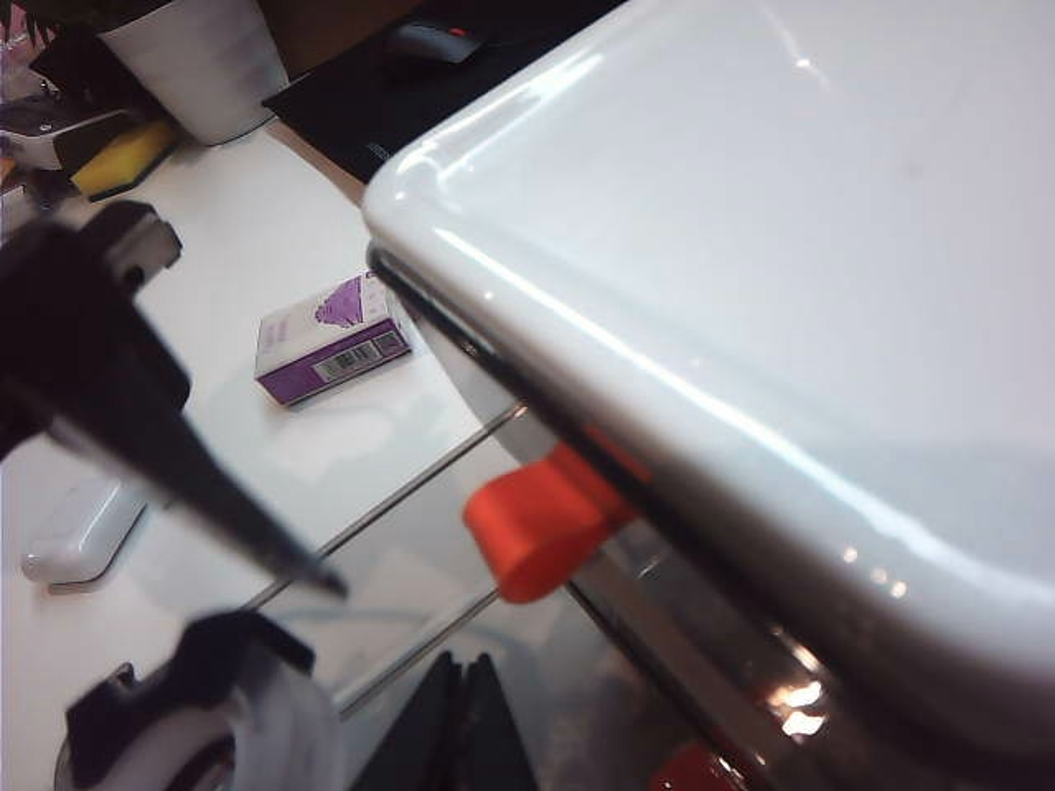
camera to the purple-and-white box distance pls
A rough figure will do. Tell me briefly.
0.37 m from the camera.
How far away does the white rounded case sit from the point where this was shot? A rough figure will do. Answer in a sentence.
It's roughly 0.35 m from the lens.
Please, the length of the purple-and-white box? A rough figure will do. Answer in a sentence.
That's around 0.08 m.
